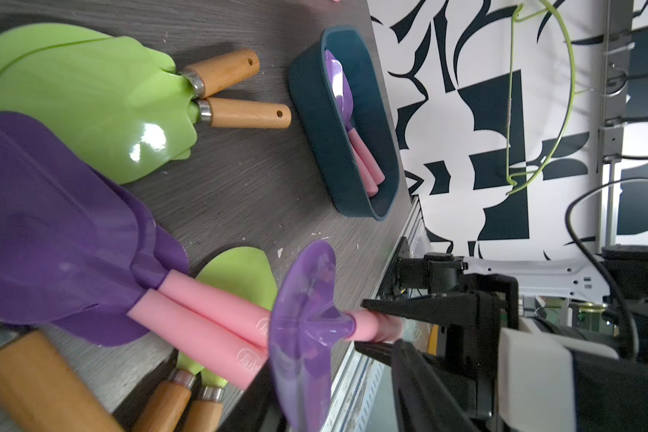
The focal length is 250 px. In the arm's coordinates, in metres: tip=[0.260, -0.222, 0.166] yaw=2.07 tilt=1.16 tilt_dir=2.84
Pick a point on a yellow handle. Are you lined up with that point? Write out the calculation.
Yellow handle: at (55, 431)
Spot straight below the gripper: (183, 328)
Error right in the picture ≈ -0.045 m
Error up in the picture ≈ -0.035 m
Picture right, in the arm's axes = (cos(yaw), sin(yaw)) = (cos(2.07), sin(2.07)) = (-0.479, 0.878)
Picture up, in the arm's axes = (-sin(yaw), cos(yaw)) = (-0.878, -0.479)
Move = error right × picture right + error up × picture up = -0.045 × (-0.479, 0.878) + (-0.035) × (-0.878, -0.479) = (0.052, -0.023) m
New position = tip + move = (0.260, -0.222) + (0.052, -0.023) = (0.312, -0.245) m
Distance to move = √(0.052² + (-0.023)²) = 0.057 m
Lined up (within 0.02 m)? 0.057 ≥ 0.02, so no
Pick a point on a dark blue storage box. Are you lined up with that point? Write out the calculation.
Dark blue storage box: at (309, 85)
Spot straight below the gripper: (183, 328)
Error right in the picture ≈ 0.106 m
Error up in the picture ≈ 0.229 m
Picture right, in the arm's axes = (cos(yaw), sin(yaw)) = (cos(2.07), sin(2.07)) = (-0.479, 0.878)
Picture up, in the arm's axes = (-sin(yaw), cos(yaw)) = (-0.878, -0.479)
Move = error right × picture right + error up × picture up = 0.106 × (-0.479, 0.878) + 0.229 × (-0.878, -0.479) = (-0.252, -0.017) m
New position = tip + move = (0.260, -0.222) + (-0.252, -0.017) = (0.008, -0.239) m
Distance to move = √((-0.252)² + (-0.017)²) = 0.253 m
Lined up (within 0.02 m)? 0.253 ≥ 0.02, so no
